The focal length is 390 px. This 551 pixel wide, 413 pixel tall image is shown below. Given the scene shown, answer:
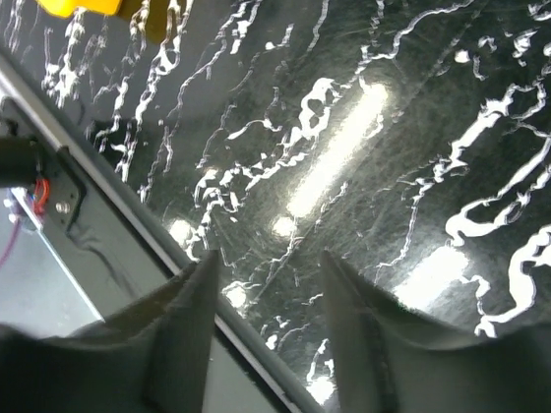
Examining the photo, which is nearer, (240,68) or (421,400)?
(421,400)

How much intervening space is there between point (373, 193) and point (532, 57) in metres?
0.12

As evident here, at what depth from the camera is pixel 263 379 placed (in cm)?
33.7

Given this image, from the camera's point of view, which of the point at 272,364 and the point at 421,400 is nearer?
the point at 421,400

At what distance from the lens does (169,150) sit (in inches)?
14.24

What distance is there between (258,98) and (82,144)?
245 mm

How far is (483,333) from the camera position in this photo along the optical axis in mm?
236

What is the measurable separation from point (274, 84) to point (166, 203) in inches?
6.21

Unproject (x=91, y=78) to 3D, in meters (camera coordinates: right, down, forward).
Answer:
(-0.198, -0.138, 0.412)

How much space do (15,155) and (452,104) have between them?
17.97 inches

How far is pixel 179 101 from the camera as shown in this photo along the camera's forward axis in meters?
0.35

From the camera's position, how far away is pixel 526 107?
0.695 feet

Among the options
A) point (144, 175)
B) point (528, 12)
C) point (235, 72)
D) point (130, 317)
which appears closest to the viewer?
point (130, 317)

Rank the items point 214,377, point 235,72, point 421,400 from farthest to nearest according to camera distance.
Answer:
point 214,377
point 235,72
point 421,400

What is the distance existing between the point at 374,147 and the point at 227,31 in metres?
0.15

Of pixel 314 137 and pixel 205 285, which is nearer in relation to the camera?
pixel 205 285

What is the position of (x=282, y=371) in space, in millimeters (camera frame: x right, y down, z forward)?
(6, 138, 321)

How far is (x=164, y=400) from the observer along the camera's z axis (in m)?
0.08

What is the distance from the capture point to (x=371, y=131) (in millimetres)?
259

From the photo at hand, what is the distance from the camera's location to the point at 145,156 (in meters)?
0.38

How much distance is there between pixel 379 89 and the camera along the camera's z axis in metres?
0.25

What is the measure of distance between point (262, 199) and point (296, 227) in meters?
0.04

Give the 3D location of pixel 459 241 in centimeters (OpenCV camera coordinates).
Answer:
(11.4, 2.2, 23.8)
